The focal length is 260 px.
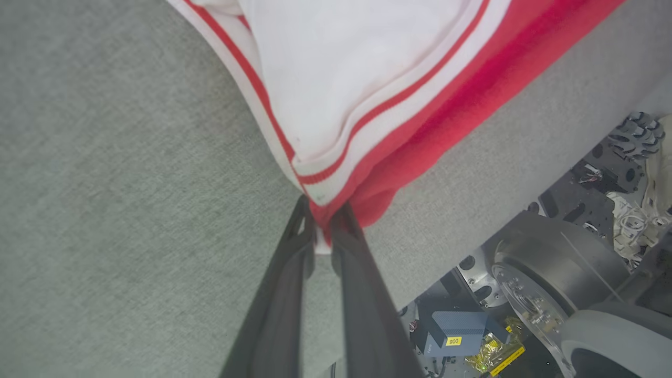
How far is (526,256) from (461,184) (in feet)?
0.930

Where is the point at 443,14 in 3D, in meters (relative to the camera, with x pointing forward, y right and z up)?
(0.119, 0.051, 0.079)

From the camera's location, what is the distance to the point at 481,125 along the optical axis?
0.140m

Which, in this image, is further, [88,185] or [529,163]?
[529,163]

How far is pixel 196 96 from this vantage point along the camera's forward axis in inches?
4.23

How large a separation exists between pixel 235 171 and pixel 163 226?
0.043 metres

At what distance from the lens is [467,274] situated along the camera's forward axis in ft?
1.462

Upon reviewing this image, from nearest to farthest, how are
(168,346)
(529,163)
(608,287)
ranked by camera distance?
1. (168,346)
2. (529,163)
3. (608,287)

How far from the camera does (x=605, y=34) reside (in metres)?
0.144

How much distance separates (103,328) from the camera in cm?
12.3

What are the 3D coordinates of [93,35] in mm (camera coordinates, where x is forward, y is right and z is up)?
(95, -97, 58)

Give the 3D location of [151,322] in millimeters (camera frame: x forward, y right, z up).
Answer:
(128, -96, -74)

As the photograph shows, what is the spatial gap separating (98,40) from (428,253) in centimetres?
19.4

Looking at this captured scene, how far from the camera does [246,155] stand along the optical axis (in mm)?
118

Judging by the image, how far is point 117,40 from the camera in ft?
0.319

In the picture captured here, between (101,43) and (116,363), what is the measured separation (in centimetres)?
16.0

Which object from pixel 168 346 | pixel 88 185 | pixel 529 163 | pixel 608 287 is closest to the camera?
pixel 88 185

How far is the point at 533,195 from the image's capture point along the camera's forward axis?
16.8 cm

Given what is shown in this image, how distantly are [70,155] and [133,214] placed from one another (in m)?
0.035

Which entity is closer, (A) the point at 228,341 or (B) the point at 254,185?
(B) the point at 254,185

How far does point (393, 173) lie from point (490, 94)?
0.069 meters

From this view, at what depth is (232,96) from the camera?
0.110m

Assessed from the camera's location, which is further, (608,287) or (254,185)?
(608,287)
